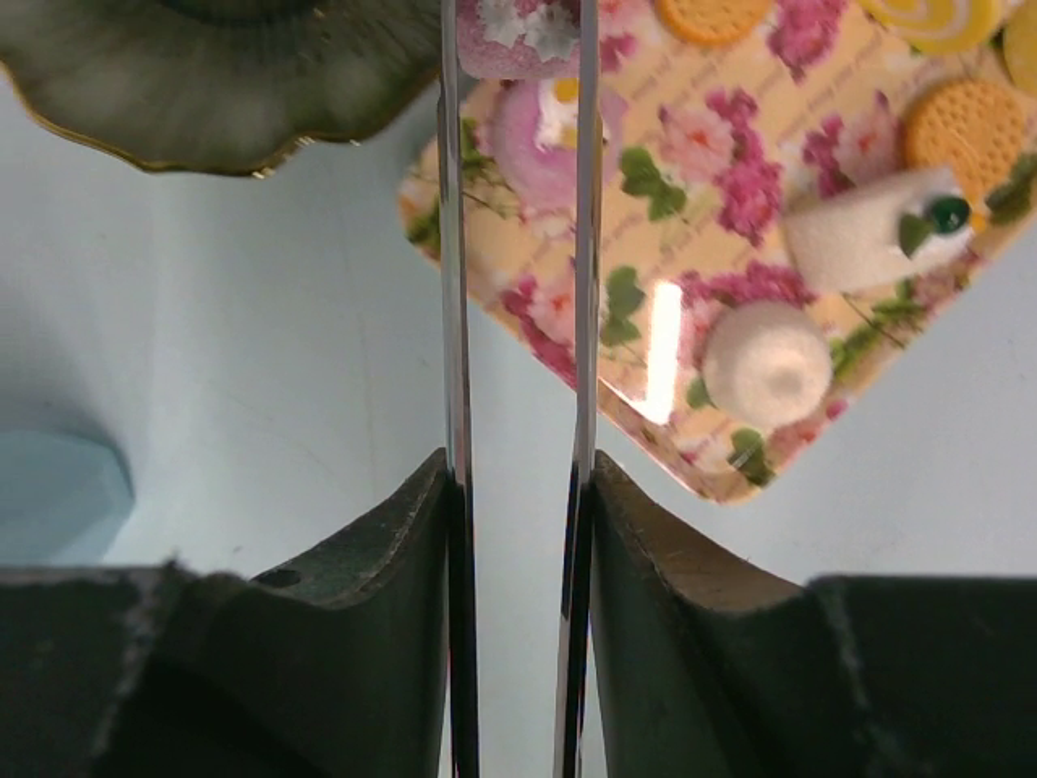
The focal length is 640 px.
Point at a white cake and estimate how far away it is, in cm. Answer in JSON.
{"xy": [768, 360], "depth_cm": 26.5}
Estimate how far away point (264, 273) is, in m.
0.29
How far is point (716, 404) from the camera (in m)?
0.29
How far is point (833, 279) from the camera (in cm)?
25.6
